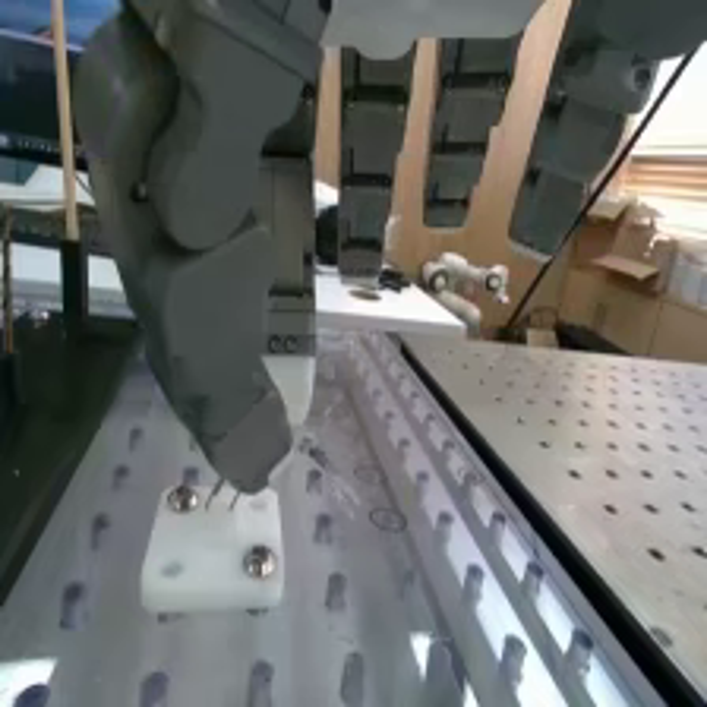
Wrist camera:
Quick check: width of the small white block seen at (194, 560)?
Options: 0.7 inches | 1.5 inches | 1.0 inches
1.5 inches
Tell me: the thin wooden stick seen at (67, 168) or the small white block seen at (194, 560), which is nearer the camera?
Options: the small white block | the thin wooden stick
the small white block
